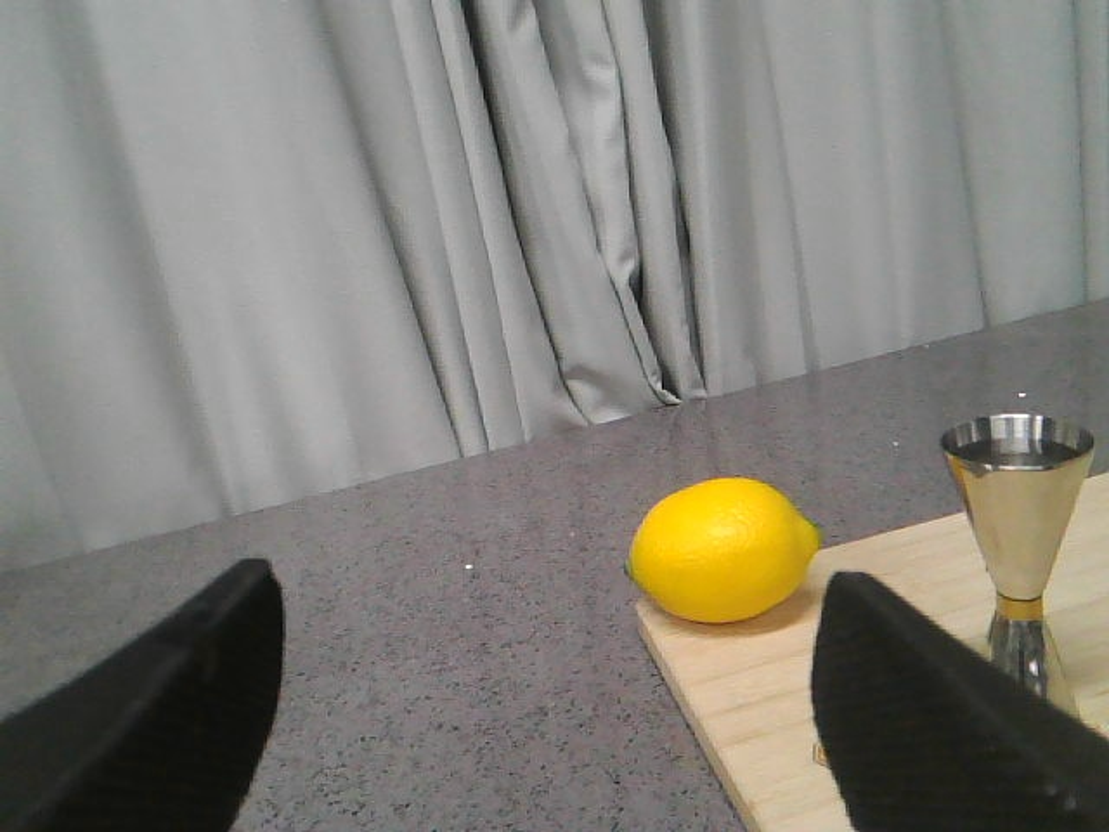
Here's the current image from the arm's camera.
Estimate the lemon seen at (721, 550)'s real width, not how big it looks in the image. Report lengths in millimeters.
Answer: 77 millimeters
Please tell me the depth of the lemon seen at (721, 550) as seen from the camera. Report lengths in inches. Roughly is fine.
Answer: 15 inches
